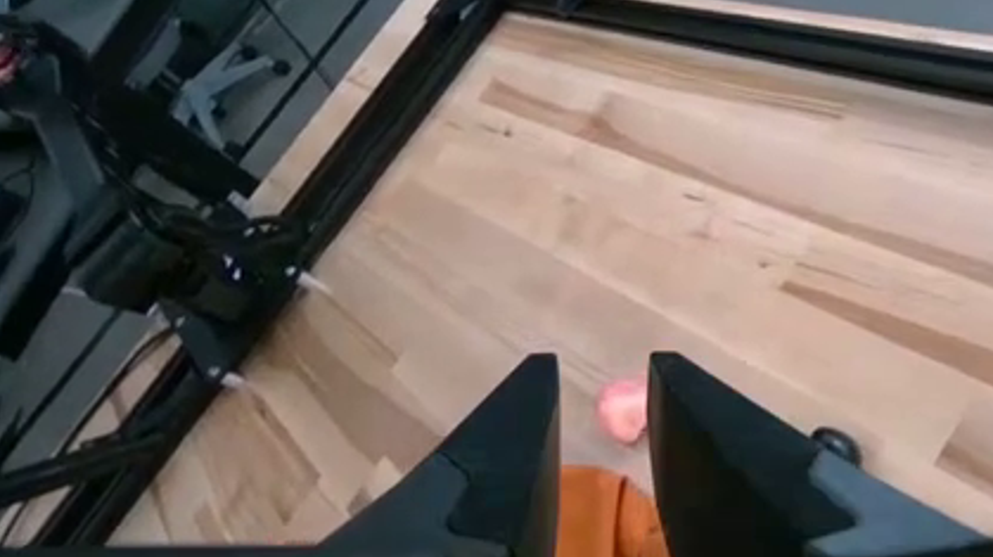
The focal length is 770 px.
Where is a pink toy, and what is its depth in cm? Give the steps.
Pixel: (622, 397)
Opposite edges: (622, 380), (622, 442)
Span in pixels = 442 − 380 = 62 px
Real span ≈ 3.3 cm
Depth = focal length × real span ÷ span in pixels = 770 × 3.3 ÷ 62 = 41.0 cm
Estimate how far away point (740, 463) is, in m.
0.071
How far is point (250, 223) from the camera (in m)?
0.697
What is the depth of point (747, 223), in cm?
45.8
